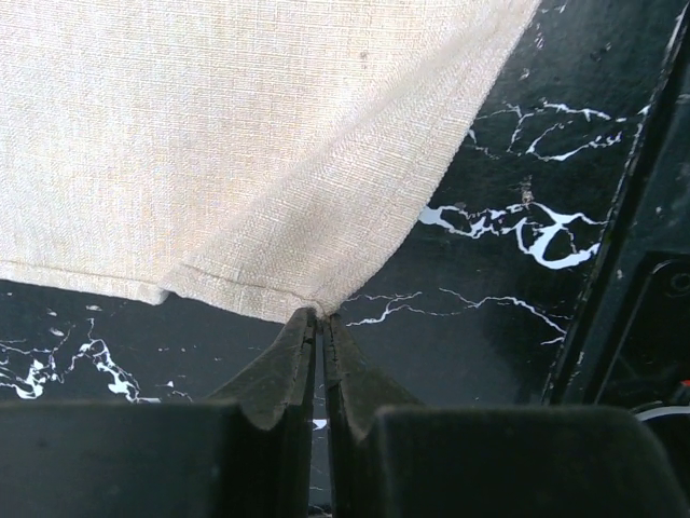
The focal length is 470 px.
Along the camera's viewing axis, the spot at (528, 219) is 0.203 m out.
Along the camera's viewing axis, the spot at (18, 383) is 0.253 m out.
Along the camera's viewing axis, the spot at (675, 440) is 0.201 m out.
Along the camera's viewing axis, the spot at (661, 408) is 0.219 m out.
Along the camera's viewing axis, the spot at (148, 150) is 0.196 m out.
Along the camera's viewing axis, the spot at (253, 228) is 0.191 m out.
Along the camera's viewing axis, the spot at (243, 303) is 0.199 m out.
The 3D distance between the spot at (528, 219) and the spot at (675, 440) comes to 0.113 m.
